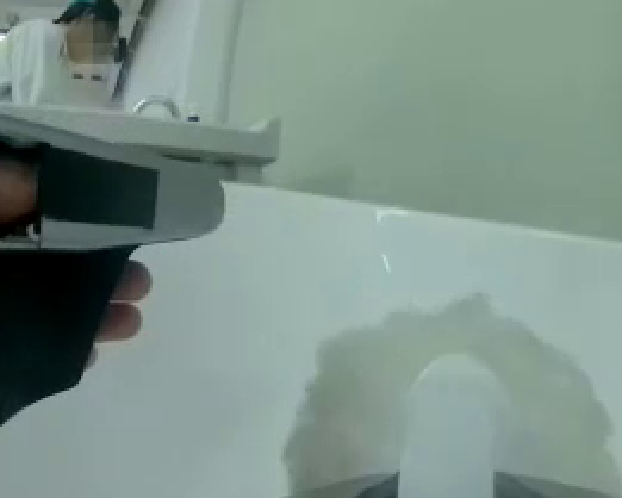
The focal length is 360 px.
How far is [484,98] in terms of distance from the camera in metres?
0.504

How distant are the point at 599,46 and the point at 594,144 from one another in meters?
0.146

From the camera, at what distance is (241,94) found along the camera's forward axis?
1.314 meters

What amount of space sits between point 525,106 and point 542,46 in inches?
3.86

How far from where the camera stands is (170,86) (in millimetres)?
1532

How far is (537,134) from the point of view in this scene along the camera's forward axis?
1.411ft

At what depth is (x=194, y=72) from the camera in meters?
1.368

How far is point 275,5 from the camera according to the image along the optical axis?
1181 millimetres

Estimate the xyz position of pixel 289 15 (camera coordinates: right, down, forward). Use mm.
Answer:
(-109, -712, 1084)

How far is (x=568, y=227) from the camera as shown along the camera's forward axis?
1.276 ft

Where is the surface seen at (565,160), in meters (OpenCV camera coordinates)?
(0.326, -0.132, 0.394)

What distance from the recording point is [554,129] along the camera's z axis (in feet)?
1.339

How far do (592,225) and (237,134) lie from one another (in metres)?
0.609

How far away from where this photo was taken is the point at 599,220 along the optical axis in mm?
354

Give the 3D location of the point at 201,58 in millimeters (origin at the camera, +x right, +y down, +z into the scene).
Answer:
(-442, -701, 1375)
